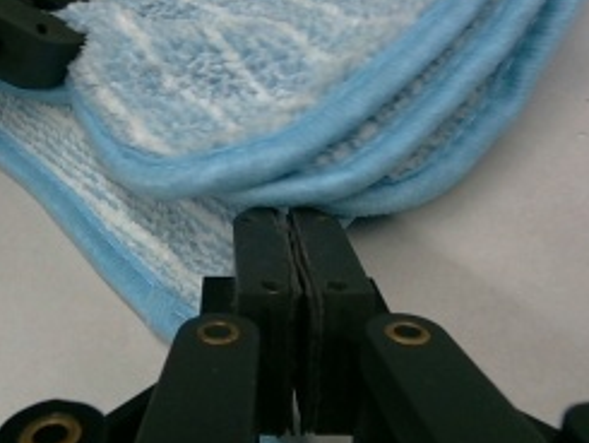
[INFO] sensor-to-folded cloth at pixel (270, 22) distance: 4.3in
[INFO] sensor-to-spot at pixel (51, 1) distance: 5.2in
[INFO] the spot at pixel (198, 215) distance to camera: 4.1in
[INFO] camera depth of the spot at pixel (66, 126): 5.4in
[INFO] spatial distance the spot at pixel (198, 215) to the folded cloth at pixel (270, 22): 1.7in
[INFO] camera depth of the spot at pixel (469, 306): 4.3in
[INFO] the spot at pixel (203, 54) depth: 4.4in
